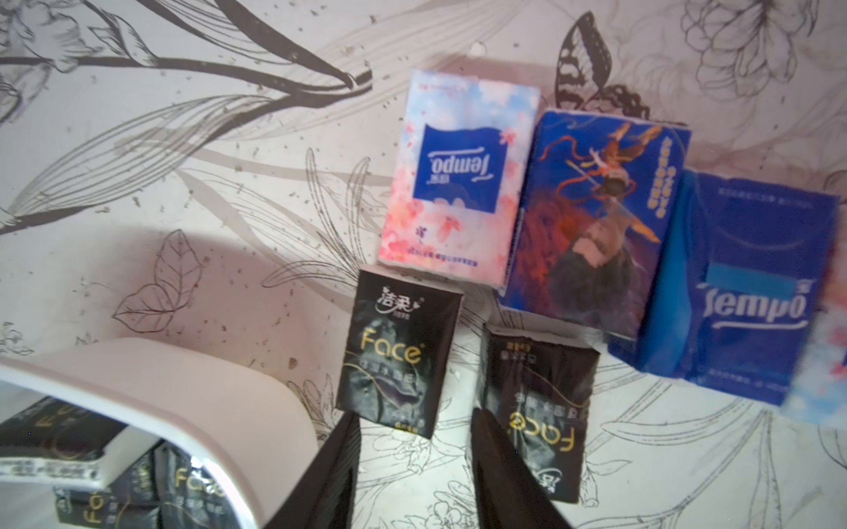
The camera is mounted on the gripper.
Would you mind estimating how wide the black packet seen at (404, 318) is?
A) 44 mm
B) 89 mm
A) 44 mm
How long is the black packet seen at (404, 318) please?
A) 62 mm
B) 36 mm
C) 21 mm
A) 62 mm
